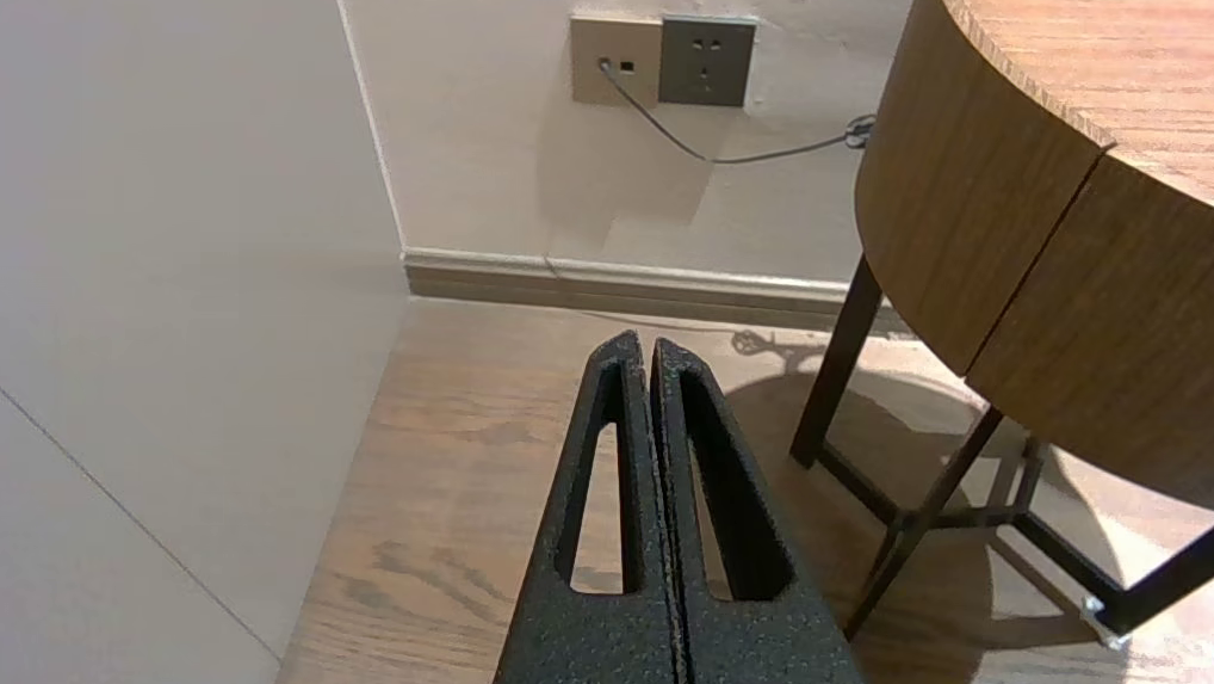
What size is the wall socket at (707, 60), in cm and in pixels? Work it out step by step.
Physical size ~ 8.7 cm
Endpoints: (704, 106), (710, 17)
Size in pixels = sqrt((710 - 704)**2 + (106 - 17)**2) = 89 px
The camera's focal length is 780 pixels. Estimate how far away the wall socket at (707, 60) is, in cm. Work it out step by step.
Distance = focal length * physical size / size in pixels = 780 * 8.7 / 89 = 76.2 cm
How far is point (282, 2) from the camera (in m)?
0.68
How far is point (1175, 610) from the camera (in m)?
0.78
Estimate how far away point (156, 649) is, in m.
0.66
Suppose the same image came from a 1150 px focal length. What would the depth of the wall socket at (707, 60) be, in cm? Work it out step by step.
Distance = focal length * physical size / size in pixels = 1150 * 8.7 / 89 = 112.4 cm
